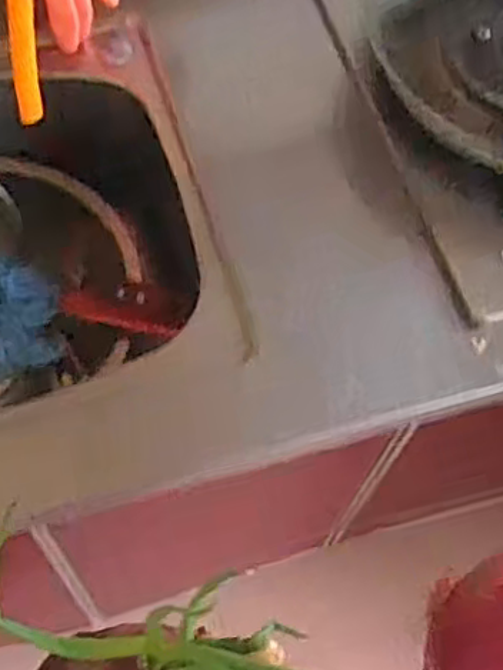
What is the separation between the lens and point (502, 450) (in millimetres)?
1142

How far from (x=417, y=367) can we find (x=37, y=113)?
40.9 cm

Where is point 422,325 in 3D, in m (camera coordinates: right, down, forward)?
(0.156, -0.007, 0.802)

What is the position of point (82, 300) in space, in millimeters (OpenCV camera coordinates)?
(-157, -32, 777)

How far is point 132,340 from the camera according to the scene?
75.9cm

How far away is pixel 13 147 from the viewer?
2.812 feet

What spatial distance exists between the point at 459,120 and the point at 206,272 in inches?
9.78

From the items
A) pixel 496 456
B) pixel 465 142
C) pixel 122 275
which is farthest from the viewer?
pixel 496 456

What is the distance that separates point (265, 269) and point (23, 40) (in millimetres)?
310

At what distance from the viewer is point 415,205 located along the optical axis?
29.61 inches

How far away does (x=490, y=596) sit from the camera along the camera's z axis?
1.311 ft

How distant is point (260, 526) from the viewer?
46.46 inches

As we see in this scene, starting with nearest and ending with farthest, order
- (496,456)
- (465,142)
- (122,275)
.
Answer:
(465,142) < (122,275) < (496,456)

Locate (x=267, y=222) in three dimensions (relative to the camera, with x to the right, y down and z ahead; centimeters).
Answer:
(1.5, -11.1, 86.6)

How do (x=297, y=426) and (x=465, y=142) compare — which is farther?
(x=297, y=426)

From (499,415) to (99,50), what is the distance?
0.68 meters

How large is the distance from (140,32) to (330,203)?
23.5cm

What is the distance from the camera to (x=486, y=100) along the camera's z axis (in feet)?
2.37

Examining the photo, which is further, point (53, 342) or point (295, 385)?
point (295, 385)

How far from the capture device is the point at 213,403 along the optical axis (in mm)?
839

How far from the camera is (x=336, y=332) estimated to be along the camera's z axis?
84.1cm

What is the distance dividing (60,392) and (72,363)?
35 millimetres
